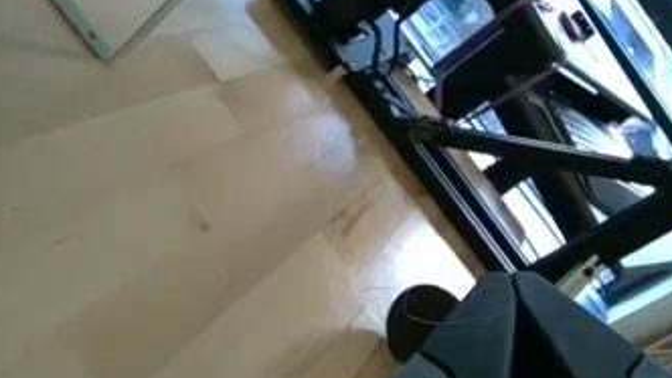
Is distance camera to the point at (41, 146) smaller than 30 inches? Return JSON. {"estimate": true}
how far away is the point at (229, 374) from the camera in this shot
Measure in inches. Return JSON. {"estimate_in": 15.4}
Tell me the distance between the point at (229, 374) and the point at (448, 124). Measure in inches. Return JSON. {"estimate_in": 15.5}
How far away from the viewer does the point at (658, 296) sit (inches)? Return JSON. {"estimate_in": 128.6}
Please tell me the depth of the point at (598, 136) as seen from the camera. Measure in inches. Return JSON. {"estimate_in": 45.2}
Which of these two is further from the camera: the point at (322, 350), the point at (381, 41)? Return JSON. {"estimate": "point at (381, 41)"}
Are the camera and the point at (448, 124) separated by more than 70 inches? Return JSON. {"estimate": false}
